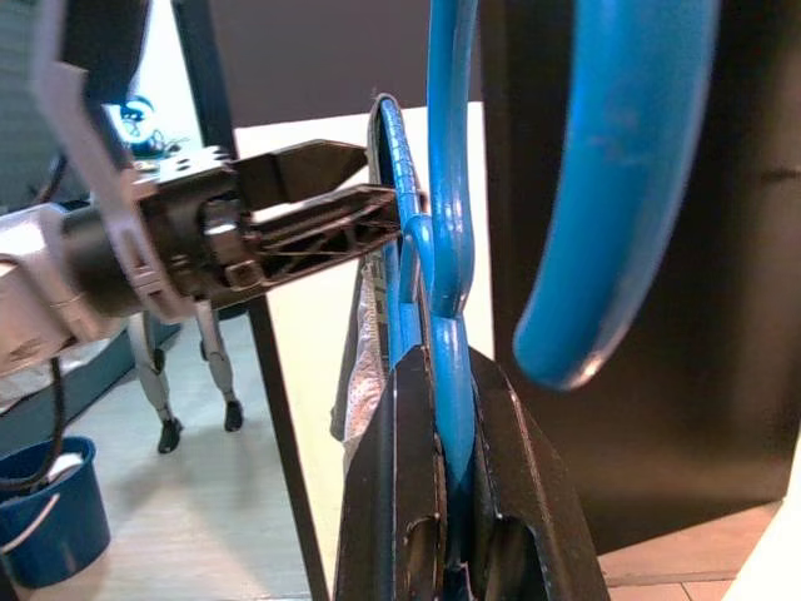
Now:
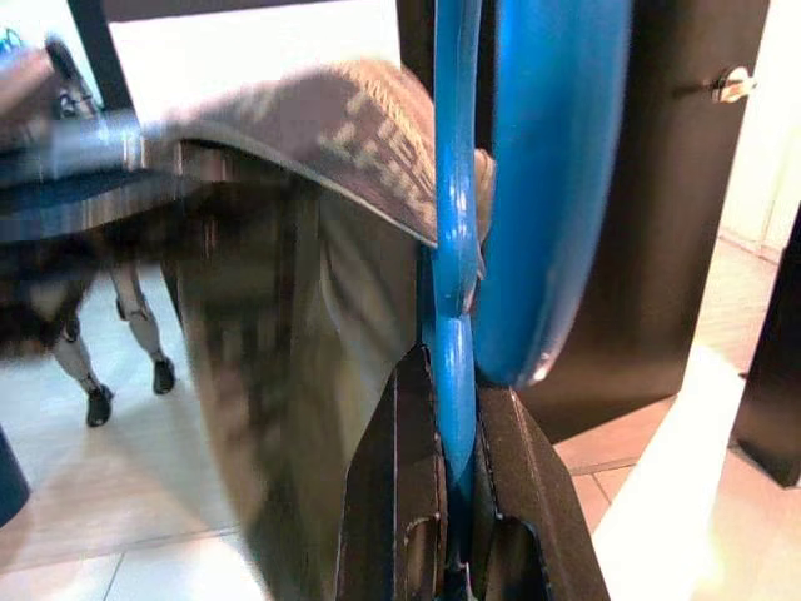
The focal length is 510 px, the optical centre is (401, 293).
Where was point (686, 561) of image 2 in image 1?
out of view
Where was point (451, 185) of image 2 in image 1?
moved
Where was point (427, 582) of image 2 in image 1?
on the gripper
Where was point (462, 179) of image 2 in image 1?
moved
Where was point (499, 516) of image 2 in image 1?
on the gripper
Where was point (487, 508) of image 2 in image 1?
on the gripper
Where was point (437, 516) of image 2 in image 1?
on the gripper
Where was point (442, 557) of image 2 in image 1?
on the gripper
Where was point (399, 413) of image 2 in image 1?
on the gripper
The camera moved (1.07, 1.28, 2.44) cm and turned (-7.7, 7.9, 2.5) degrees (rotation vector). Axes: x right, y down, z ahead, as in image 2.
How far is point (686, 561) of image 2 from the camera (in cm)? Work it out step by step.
Match in image 1: out of view, so can't triangulate
Depth by eye ≈ 92.7 cm
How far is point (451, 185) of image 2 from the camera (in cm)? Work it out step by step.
Match in image 1: it moved, so can't triangulate
Depth by eye ≈ 8.3 cm
